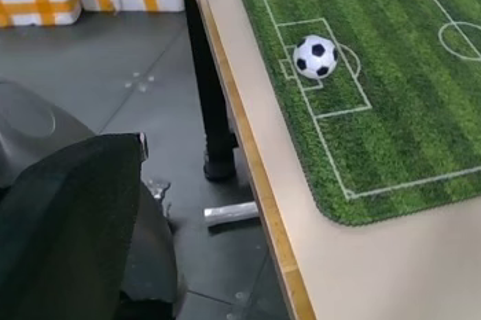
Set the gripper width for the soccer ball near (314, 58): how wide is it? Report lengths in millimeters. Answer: 22 mm or so.
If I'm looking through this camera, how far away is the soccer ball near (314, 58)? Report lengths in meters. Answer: Around 0.265 m.
